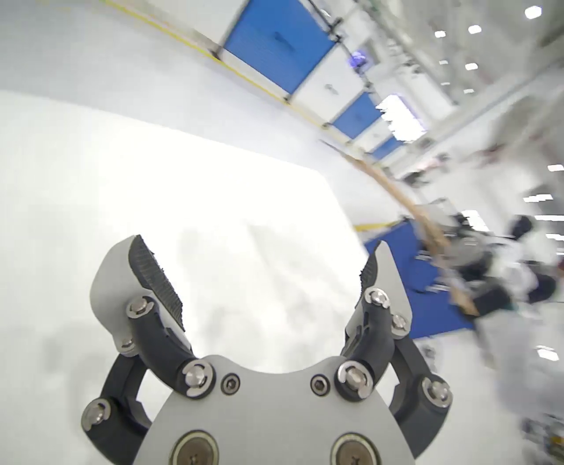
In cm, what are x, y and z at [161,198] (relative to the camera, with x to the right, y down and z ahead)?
(-16.6, -5.8, 30.6)

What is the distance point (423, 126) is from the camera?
530.3 cm

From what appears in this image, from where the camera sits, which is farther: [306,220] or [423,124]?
[423,124]

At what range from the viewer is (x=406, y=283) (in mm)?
1139

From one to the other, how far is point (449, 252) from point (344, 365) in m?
0.335

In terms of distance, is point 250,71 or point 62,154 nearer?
point 62,154

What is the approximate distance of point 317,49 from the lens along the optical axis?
2.812 m

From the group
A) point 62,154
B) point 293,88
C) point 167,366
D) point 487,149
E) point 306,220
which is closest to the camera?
point 167,366

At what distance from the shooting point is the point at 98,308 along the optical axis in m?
0.078

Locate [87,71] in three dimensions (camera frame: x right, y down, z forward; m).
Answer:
(-1.162, -1.032, 1.183)

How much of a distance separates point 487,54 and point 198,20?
241.73 inches

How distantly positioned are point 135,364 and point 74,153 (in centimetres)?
30.6

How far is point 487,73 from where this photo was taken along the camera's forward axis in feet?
14.208

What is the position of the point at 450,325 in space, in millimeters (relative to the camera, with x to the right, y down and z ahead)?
(903, 450, 1035)

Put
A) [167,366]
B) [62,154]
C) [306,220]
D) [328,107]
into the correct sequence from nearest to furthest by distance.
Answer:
[167,366] < [62,154] < [306,220] < [328,107]

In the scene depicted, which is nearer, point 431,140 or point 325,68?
point 325,68

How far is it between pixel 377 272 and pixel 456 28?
7.598 m

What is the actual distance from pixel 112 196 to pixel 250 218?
224mm

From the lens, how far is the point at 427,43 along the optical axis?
183.39 inches

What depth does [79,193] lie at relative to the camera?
0.235m

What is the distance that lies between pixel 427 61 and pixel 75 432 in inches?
307.33

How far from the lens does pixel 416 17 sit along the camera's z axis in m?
4.218

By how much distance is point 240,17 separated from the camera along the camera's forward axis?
2283 mm
